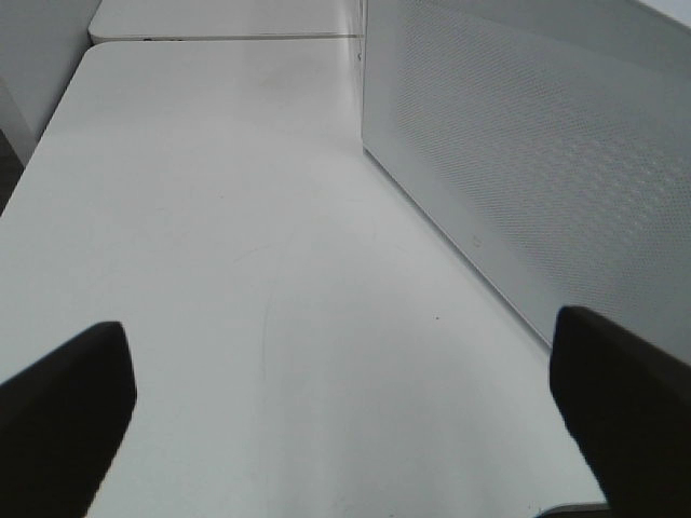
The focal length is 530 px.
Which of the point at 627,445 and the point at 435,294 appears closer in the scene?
the point at 627,445

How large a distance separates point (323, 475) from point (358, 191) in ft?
0.860

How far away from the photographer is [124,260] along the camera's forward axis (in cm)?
46.3

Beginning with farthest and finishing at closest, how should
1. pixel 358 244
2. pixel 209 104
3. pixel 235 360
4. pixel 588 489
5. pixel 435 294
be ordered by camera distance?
pixel 209 104, pixel 358 244, pixel 435 294, pixel 235 360, pixel 588 489

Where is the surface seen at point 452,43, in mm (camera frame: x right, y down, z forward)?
(75, -131, 365)

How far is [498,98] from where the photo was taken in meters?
0.347

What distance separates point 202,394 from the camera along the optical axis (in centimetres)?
38.3

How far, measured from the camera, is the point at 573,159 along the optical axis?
1.018 feet

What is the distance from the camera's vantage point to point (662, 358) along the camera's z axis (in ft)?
0.310

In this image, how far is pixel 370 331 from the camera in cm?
41.6

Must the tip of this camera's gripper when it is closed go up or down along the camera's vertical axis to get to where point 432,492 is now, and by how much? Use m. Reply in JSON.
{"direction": "down", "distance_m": 0.131}

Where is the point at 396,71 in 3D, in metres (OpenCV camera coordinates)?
(0.044, -0.135, 0.439)

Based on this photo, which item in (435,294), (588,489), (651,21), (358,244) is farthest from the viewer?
(358,244)

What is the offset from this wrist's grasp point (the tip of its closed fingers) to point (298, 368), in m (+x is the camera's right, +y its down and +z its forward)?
(-0.033, 0.067, 0.275)

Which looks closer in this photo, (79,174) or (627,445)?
(627,445)

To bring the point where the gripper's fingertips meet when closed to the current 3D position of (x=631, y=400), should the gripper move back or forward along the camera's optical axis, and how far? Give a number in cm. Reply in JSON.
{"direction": "back", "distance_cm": 2.7}

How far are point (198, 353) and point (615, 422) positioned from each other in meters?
0.350

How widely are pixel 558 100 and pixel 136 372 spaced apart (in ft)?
1.111

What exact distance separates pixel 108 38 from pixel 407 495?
65.7 cm

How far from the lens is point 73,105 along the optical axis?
24.06 inches

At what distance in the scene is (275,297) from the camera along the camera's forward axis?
0.437m

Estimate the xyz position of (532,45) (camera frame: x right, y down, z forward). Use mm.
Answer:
(108, -108, 305)

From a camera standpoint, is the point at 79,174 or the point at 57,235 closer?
the point at 57,235

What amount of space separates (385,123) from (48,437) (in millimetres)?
430

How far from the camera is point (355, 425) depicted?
0.368m

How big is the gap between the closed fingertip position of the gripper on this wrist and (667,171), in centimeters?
22.0

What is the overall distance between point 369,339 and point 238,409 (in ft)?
0.358
